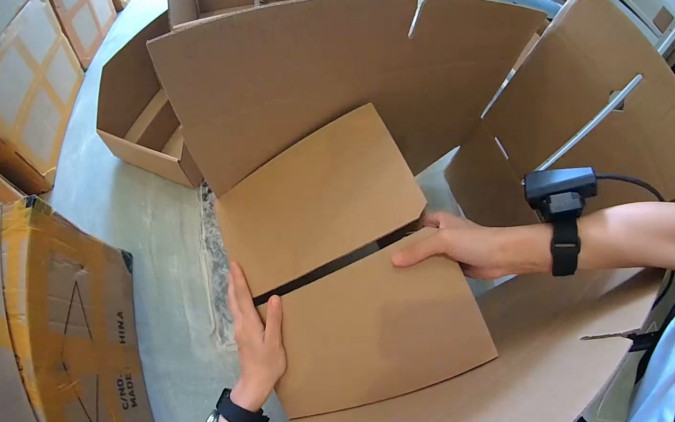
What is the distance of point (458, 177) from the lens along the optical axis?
0.651 meters

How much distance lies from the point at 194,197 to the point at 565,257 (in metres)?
0.680

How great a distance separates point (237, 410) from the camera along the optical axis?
0.833 ft

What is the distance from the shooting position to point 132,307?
49.3 cm

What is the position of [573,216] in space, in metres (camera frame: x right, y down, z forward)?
(0.193, 0.006, 0.183)

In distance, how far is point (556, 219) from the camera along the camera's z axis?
7.65 inches

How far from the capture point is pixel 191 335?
1.653 ft

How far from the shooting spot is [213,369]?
18.85 inches

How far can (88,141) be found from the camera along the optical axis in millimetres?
653

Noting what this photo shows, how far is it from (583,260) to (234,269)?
0.370 meters

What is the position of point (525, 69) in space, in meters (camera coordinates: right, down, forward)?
(0.308, -0.232, 0.370)

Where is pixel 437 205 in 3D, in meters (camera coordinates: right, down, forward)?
(0.237, -0.013, 0.670)

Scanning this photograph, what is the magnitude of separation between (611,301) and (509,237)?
129 mm

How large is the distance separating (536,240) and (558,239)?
0.071 ft

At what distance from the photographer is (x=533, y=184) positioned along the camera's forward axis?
0.699 feet

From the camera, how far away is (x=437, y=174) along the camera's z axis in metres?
0.692
